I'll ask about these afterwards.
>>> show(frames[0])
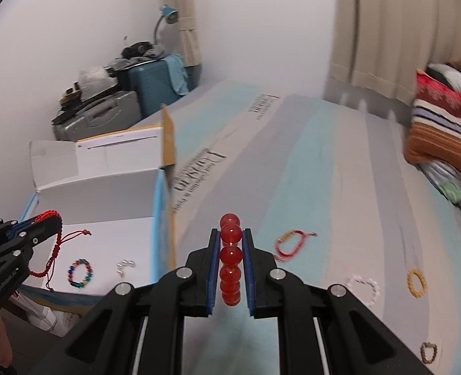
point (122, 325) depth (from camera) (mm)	45
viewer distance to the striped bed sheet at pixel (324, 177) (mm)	519
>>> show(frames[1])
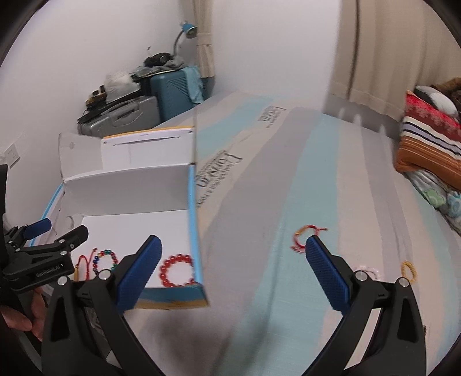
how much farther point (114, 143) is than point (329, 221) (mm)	96
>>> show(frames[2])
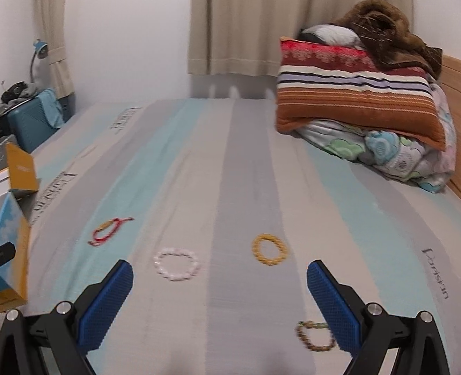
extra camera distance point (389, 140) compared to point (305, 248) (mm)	176
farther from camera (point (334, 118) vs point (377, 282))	point (334, 118)
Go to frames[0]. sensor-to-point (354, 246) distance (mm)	342
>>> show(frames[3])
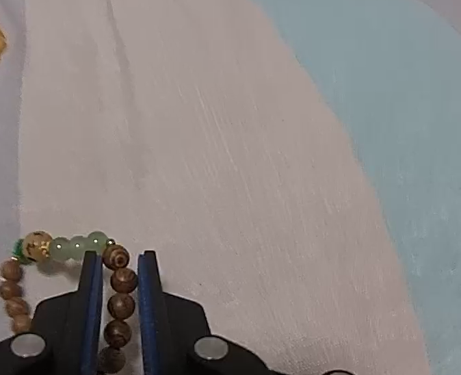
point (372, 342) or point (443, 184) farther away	point (443, 184)
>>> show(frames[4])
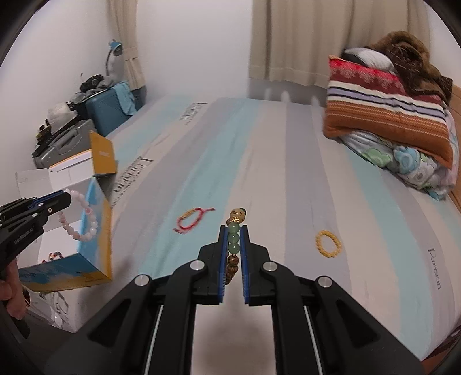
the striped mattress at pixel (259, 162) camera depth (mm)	593
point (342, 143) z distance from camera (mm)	724
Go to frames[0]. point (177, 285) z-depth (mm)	67
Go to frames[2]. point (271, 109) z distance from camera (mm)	997
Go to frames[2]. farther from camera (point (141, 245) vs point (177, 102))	point (177, 102)
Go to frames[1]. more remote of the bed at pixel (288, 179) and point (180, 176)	bed at pixel (288, 179)
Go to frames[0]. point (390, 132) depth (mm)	718
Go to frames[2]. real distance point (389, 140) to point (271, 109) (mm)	590
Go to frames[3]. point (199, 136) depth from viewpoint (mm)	188
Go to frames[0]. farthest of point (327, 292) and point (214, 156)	point (214, 156)
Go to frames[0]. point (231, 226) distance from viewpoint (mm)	124
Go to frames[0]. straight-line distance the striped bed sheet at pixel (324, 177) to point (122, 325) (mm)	566
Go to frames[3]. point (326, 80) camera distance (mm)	222
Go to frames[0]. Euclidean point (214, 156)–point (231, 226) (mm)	496
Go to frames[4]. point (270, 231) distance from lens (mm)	382
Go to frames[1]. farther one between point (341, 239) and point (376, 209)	point (376, 209)
